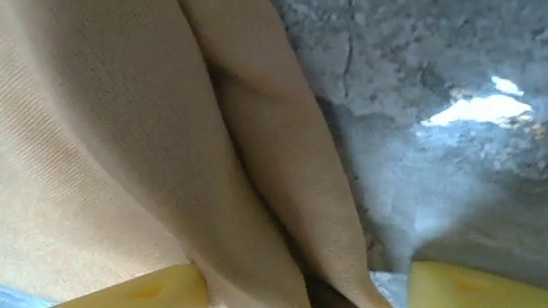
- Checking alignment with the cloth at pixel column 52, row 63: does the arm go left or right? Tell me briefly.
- To grasp the cloth at pixel column 52, row 63, the jaws have to slide left.
